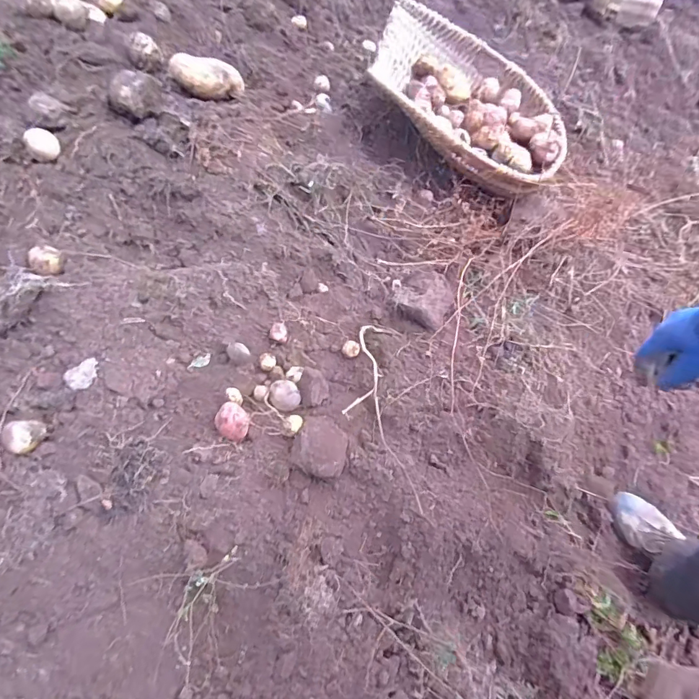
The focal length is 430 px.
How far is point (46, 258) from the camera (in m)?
0.697
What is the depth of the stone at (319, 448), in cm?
73.5
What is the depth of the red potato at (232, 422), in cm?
72.3
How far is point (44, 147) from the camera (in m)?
0.762
